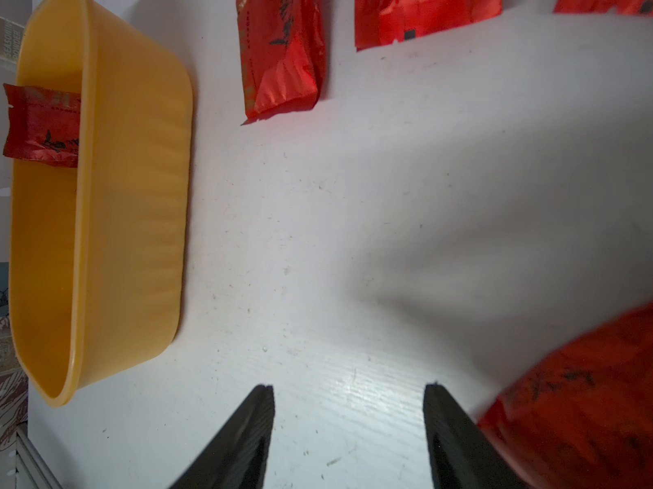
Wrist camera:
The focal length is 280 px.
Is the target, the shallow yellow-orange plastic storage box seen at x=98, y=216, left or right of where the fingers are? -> left
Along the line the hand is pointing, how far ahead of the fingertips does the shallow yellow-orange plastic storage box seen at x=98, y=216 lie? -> The shallow yellow-orange plastic storage box seen at x=98, y=216 is 7.5 centimetres ahead.
